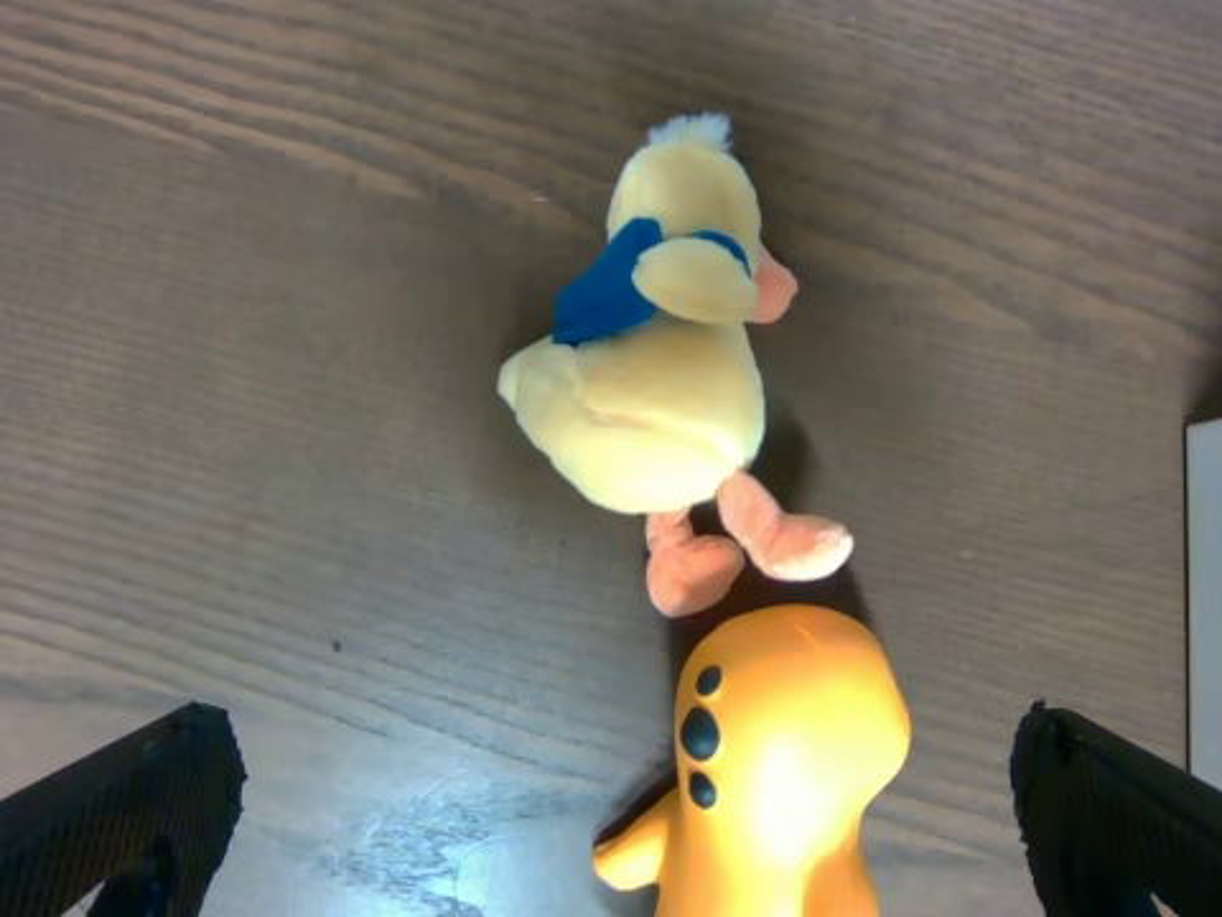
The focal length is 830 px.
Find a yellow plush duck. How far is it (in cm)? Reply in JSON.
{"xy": [630, 393], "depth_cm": 22.1}
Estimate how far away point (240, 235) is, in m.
0.285
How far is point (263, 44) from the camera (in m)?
0.294
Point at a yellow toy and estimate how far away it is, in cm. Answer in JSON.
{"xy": [790, 709], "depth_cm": 21.6}
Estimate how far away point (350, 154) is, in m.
0.291
